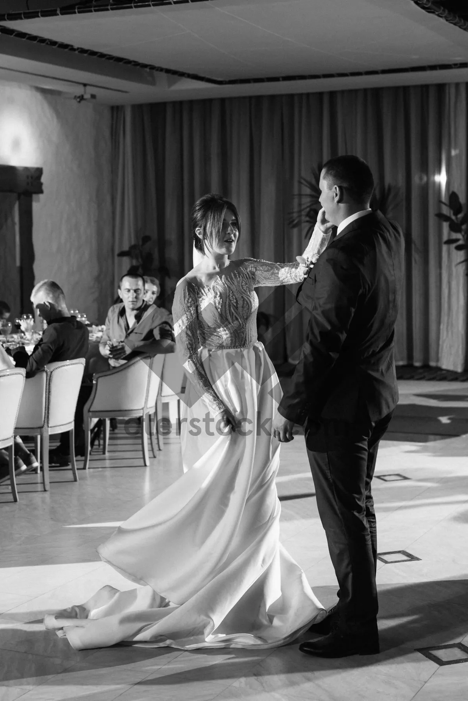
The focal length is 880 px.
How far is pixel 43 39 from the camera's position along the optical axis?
8.27 m

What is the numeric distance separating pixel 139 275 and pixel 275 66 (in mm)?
3882

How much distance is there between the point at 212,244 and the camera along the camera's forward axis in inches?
127

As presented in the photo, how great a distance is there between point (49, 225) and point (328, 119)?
3856 mm

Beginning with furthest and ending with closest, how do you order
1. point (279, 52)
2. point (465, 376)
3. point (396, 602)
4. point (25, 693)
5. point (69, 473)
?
point (465, 376), point (279, 52), point (69, 473), point (396, 602), point (25, 693)

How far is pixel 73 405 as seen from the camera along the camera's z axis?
5809 millimetres

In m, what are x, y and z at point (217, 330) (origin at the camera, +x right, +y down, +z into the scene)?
(-0.06, -0.07, 3.24)

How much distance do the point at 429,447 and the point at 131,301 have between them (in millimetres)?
2565

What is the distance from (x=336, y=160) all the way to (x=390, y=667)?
5.53ft

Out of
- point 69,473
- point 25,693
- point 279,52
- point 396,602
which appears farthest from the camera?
point 279,52

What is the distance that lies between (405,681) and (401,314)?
8.80 m

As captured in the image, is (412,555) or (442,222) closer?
(412,555)

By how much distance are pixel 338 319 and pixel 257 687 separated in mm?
1187

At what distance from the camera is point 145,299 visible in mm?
7449

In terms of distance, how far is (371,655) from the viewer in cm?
301

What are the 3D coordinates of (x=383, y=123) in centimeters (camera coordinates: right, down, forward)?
(190, -288, 1120)

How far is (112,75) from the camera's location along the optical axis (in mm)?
10141

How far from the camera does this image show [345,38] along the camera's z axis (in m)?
8.20

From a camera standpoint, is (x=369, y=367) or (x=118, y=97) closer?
(x=369, y=367)

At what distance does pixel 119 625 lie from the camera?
314 cm

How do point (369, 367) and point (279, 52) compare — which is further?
point (279, 52)

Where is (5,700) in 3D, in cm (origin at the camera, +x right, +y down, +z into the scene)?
(-71, 108, 273)

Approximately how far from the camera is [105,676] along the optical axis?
113 inches
